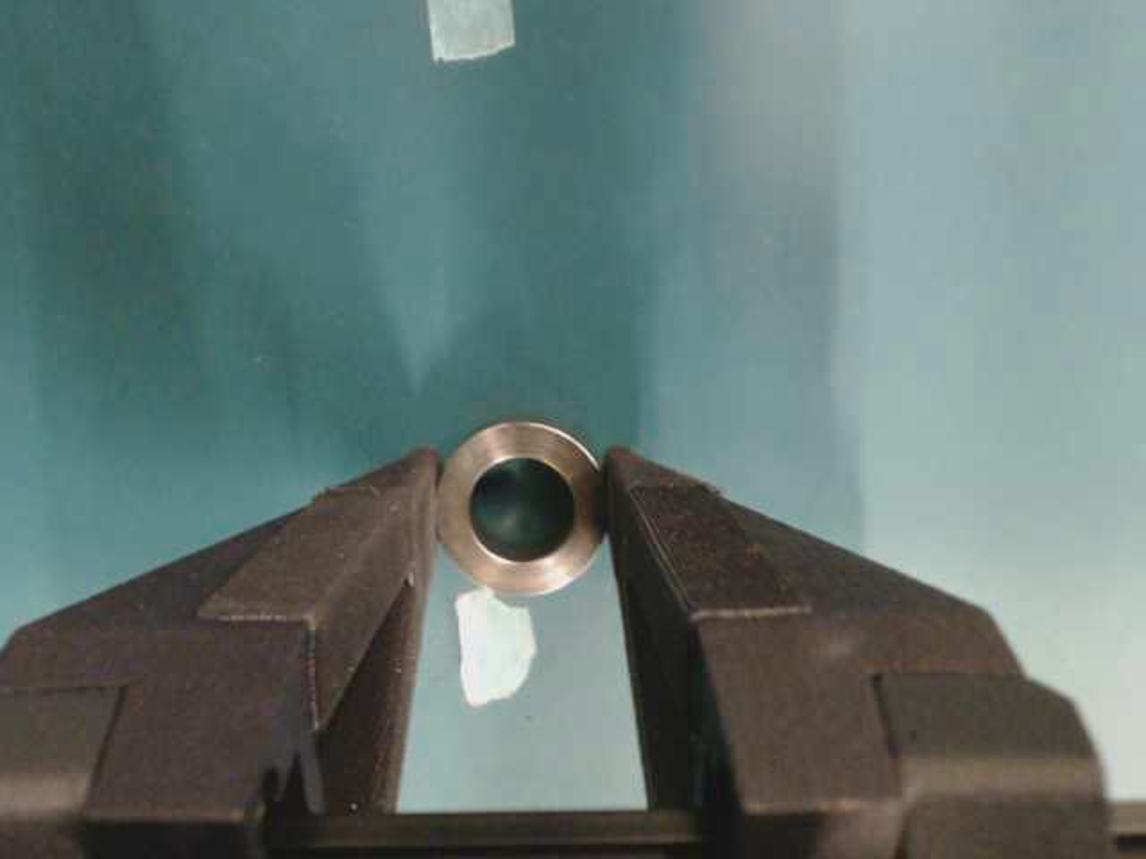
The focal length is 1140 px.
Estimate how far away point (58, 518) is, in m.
0.169
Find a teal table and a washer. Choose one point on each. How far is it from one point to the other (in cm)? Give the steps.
Teal table: pixel (930, 267), depth ≈ 16.5 cm
Washer: pixel (523, 507), depth ≈ 17.4 cm
Gap in the image plane ≈ 6.9 cm
Depth gap = 17.4 − 16.5 = 0.9 cm
Total distance = √(gap in the image plane² + depth gap²) = √(6.9² + 0.9²) = 7.0 cm
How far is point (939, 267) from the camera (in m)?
0.165
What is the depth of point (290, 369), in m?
0.166
